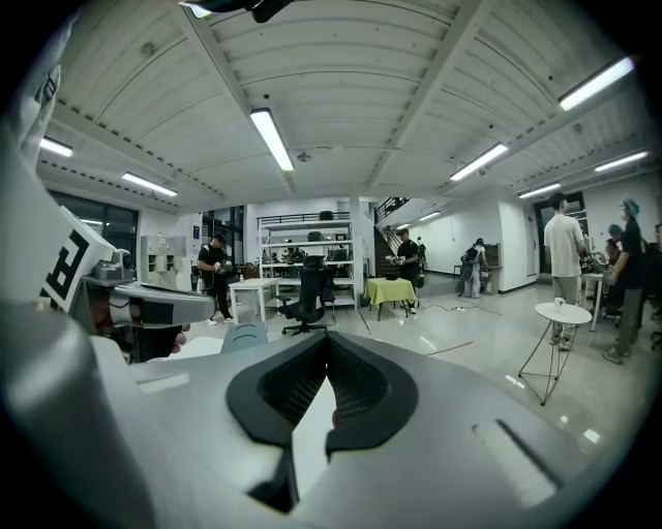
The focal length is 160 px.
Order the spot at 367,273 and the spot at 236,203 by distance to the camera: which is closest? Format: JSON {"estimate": "spot at 236,203"}
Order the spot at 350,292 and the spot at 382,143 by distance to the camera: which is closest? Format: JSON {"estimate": "spot at 382,143"}
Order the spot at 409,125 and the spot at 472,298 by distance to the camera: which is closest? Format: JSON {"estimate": "spot at 409,125"}
